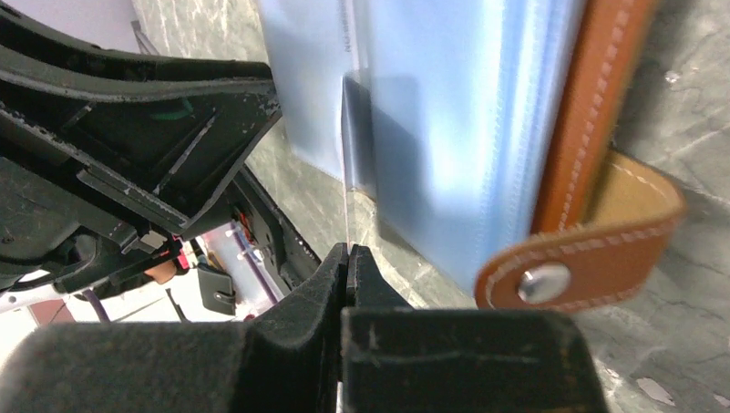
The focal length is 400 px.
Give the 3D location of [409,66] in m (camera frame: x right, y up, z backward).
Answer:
(0.013, 0.042, -0.118)

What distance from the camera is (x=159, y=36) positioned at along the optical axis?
43.1cm

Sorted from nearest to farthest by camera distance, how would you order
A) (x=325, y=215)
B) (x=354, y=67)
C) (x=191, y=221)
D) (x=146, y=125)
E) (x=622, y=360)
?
(x=622, y=360)
(x=354, y=67)
(x=146, y=125)
(x=191, y=221)
(x=325, y=215)

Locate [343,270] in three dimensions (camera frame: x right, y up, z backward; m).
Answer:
(-0.006, -0.018, -0.112)

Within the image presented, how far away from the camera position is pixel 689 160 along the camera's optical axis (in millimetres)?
76

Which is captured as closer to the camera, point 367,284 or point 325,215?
point 367,284

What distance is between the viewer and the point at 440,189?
0.124 metres

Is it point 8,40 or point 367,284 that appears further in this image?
point 8,40

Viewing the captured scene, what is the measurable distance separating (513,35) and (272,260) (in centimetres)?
31.2

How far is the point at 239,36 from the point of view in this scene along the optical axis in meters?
0.240

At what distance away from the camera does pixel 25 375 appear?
0.102 feet

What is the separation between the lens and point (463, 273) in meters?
0.129

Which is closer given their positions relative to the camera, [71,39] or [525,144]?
[525,144]

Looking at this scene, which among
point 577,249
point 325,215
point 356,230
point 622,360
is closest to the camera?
point 577,249

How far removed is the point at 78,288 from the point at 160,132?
20.9cm

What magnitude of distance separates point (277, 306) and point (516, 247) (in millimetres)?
52

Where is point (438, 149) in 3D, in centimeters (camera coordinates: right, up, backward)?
(2.2, 1.7, -11.8)

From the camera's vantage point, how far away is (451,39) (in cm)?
9.9

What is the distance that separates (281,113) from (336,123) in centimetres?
4.7

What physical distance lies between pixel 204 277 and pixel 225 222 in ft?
1.397

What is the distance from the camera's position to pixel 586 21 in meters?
0.073

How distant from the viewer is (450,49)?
0.101m
